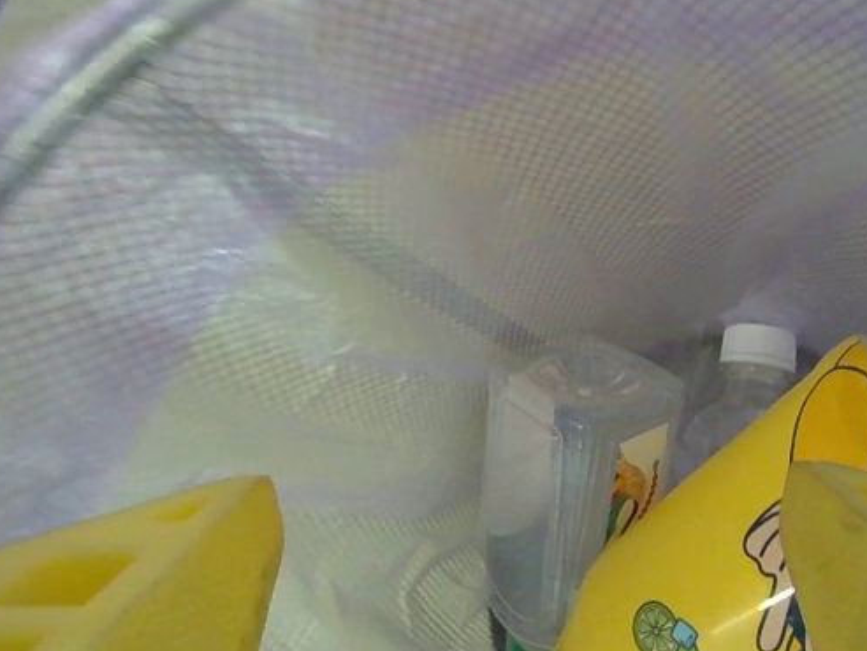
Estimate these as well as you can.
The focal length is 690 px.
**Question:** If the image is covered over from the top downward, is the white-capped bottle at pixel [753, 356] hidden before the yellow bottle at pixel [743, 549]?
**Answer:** yes

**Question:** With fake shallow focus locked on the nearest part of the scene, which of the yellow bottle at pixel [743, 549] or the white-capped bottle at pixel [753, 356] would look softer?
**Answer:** the white-capped bottle

